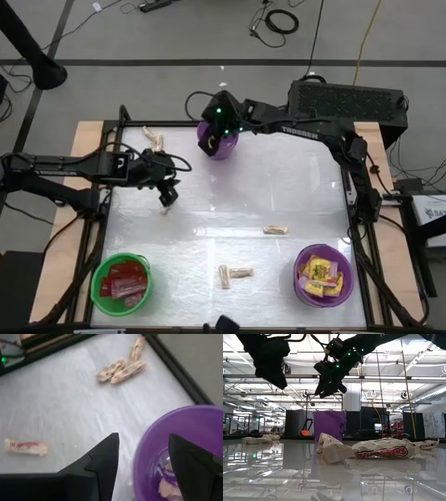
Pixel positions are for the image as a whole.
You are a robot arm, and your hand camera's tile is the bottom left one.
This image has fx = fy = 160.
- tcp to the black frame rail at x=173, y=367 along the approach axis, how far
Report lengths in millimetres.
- Roughly 252 mm ahead of the tips.
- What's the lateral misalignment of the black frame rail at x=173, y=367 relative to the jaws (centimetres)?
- That's 8.0 cm to the right.
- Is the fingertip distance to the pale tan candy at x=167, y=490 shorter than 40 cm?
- Yes.
